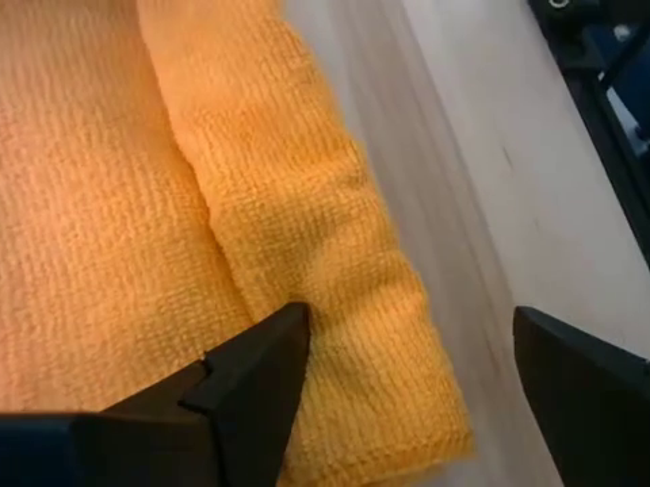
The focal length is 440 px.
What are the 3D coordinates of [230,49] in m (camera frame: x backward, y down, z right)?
(-0.120, -0.052, -0.025)

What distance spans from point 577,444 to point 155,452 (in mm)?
69

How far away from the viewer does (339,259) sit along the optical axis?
0.10 meters

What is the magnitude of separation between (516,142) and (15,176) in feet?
0.45

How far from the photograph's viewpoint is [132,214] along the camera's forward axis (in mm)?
110

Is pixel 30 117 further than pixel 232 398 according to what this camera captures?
Yes

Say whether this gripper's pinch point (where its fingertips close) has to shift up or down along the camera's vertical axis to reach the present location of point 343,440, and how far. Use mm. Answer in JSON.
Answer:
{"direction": "down", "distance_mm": 23}

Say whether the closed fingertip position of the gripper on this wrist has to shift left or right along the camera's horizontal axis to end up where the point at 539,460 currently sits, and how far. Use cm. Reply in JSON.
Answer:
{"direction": "right", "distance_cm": 3.5}

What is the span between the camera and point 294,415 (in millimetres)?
95

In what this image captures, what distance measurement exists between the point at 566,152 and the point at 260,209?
0.11m

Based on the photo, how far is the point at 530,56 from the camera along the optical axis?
0.15 m

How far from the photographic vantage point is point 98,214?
0.360 feet

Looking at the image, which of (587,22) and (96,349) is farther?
(587,22)

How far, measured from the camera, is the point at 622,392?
2.41 inches

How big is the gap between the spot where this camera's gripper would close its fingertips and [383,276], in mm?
14

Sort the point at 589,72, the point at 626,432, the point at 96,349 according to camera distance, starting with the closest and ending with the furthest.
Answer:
the point at 626,432
the point at 96,349
the point at 589,72

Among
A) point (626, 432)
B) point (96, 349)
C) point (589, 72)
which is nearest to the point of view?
point (626, 432)

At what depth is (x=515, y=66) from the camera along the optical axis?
0.15 meters

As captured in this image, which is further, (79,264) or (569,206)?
(569,206)

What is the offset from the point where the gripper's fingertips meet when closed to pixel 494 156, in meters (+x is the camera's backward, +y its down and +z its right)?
(-0.027, -0.048, 0.032)

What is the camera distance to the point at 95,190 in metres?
0.11

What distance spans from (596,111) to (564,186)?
0.04 meters

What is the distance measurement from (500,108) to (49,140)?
130 mm

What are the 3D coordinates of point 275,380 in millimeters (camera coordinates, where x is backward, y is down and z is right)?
(-82, 25, -9)

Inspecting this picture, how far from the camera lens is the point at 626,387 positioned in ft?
0.20

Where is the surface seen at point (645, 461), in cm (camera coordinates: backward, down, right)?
(-5.7, 3.1, 4.5)
